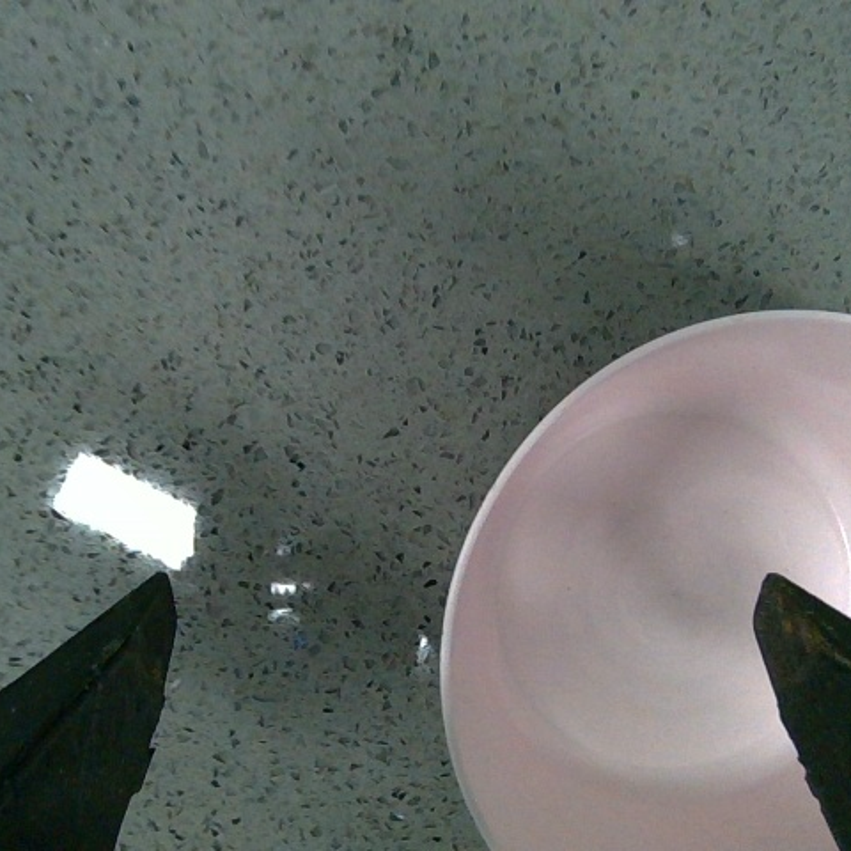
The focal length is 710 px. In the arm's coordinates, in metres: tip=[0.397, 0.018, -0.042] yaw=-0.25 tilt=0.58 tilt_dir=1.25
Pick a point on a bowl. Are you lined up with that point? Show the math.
Bowl: pixel (786, 442)
Going straight down, the gripper lands at: (416, 550)
Gap right in the picture ≈ 0.080 m
Gap up in the picture ≈ 0.026 m
Picture right, in the arm's axes = (cos(yaw), sin(yaw)) = (cos(-0.25), sin(-0.25)) = (0.969, -0.247)
Picture up, in the arm's axes = (-sin(yaw), cos(yaw)) = (0.247, 0.969)
Move = gap right × picture right + gap up × picture up = 0.080 × (0.969, -0.247) + 0.026 × (0.247, 0.969) = (0.084, 0.005) m
Target = tip + move = (0.397, 0.018) + (0.084, 0.005) = (0.481, 0.023) m
Distance to move = √(0.084² + 0.005²) = 0.084 m
Lined up (within 0.02 m)? 0.084 ≥ 0.02, so no
